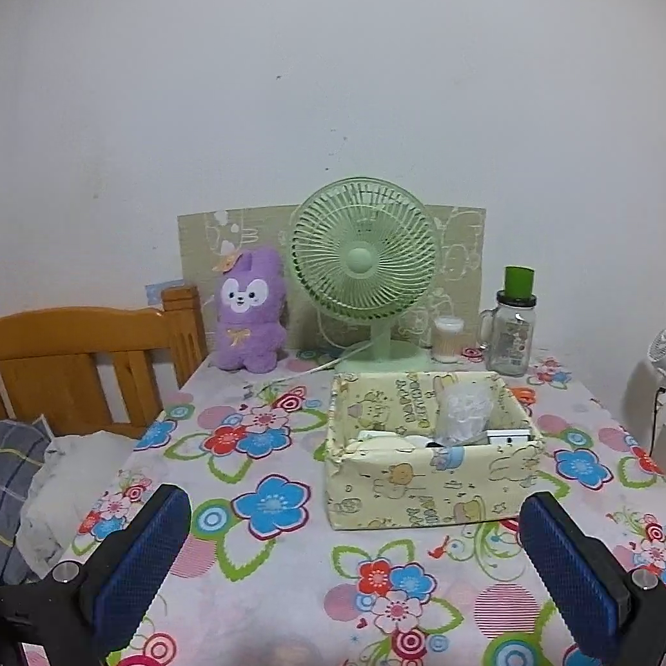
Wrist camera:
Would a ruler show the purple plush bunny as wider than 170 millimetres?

no

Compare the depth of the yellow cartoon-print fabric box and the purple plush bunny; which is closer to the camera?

the yellow cartoon-print fabric box

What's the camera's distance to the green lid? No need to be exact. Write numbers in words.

six hundred two millimetres

